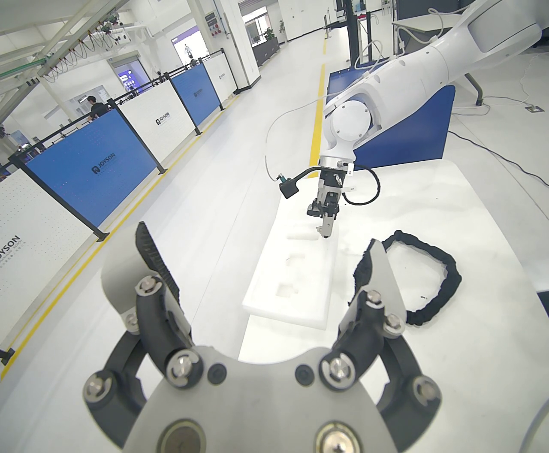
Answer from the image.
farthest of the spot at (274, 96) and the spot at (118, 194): The spot at (274, 96).
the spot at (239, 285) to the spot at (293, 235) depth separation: 73 cm.
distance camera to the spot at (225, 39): 486 cm.
